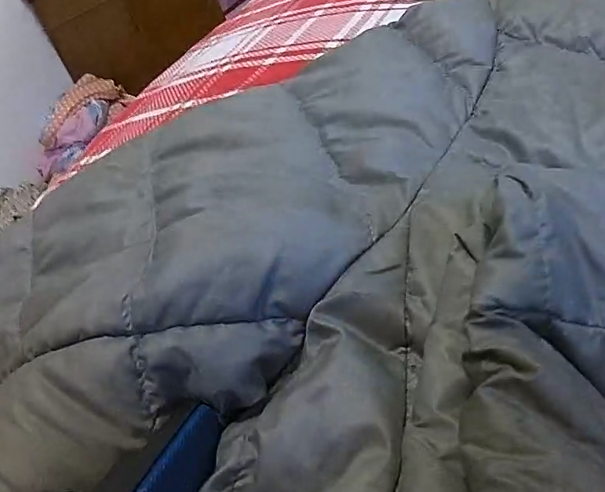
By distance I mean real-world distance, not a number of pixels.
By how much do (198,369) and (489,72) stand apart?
13.7 centimetres

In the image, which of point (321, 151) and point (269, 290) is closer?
point (269, 290)

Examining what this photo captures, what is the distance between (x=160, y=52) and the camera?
143.3cm

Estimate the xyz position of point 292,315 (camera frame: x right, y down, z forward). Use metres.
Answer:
(-0.003, 0.017, 0.117)

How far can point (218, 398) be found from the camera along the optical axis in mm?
110

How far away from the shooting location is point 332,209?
0.132 m

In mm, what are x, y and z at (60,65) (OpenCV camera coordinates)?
(-1008, -702, 1662)

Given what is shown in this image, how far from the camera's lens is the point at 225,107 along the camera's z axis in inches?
7.40

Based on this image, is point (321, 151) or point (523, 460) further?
point (321, 151)

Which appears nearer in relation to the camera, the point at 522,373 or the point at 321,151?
the point at 522,373

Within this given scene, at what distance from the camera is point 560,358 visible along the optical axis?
82 mm

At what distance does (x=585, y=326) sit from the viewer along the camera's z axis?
0.085 m

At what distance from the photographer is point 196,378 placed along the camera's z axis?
0.364 feet

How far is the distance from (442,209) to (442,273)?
1.9cm

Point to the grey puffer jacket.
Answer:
(568,160)

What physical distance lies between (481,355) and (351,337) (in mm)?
31

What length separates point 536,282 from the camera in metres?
0.089
